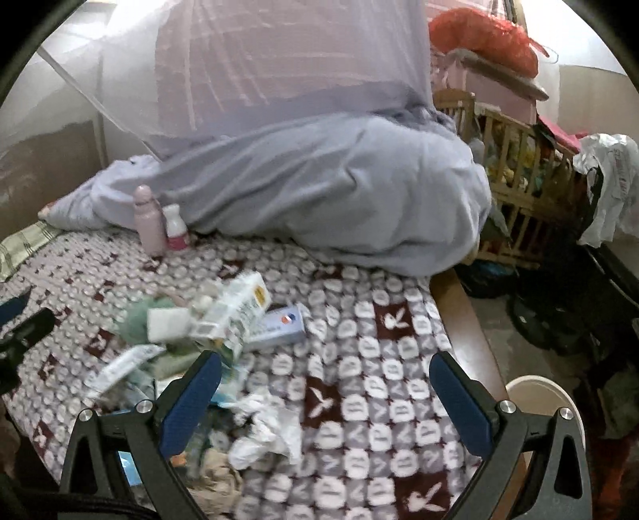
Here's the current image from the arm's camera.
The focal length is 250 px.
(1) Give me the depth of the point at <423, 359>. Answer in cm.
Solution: In this image, the depth of the point at <423, 359> is roughly 25.9 centimetres.
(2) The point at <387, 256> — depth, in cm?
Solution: From the lens, the point at <387, 256> is about 35.5 centimetres away.
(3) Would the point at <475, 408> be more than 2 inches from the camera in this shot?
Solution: Yes.
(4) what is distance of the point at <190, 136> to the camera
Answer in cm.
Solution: From where the picture was taken, the point at <190, 136> is about 46.2 centimetres away.
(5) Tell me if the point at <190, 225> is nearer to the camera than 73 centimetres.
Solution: Yes.
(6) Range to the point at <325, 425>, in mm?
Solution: Measured from the camera, the point at <325, 425> is 203 millimetres away.
